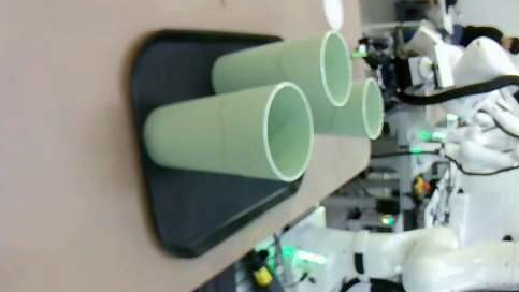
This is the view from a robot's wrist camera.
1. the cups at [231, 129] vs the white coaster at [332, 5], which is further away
white coaster
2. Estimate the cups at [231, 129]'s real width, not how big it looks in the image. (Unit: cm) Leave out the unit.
7.3
